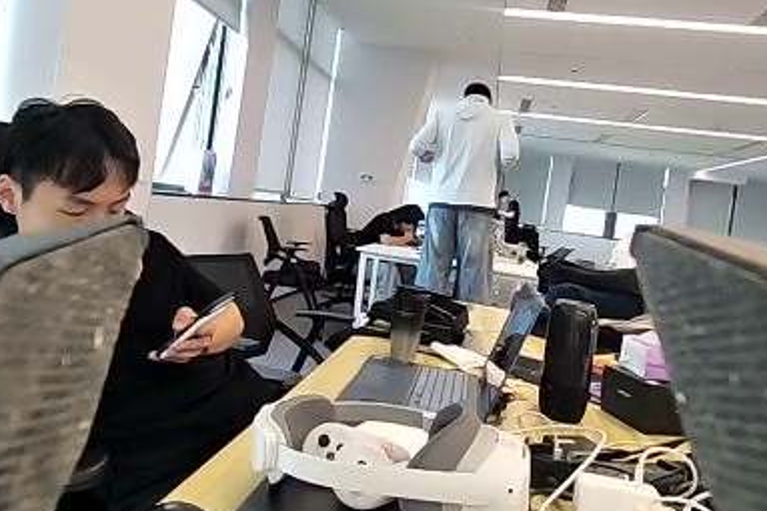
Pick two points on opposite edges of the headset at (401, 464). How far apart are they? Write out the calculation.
Real span: about 28.2 cm
Edges: (252, 448), (527, 479)
Span in the image = sqrt((527 - 252)^2 + (479 - 448)^2) = 277 px
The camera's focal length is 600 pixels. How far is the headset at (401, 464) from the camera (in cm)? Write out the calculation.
Depth = focal length * real span / span in the image = 600 * 28.2 / 277 = 61.1 cm
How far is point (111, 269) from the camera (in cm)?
8.3
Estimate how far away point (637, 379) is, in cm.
118.4
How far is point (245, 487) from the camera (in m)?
0.691
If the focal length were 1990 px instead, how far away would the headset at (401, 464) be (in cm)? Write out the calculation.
Depth = focal length * real span / span in the image = 1990 * 28.2 / 277 = 202.6 cm
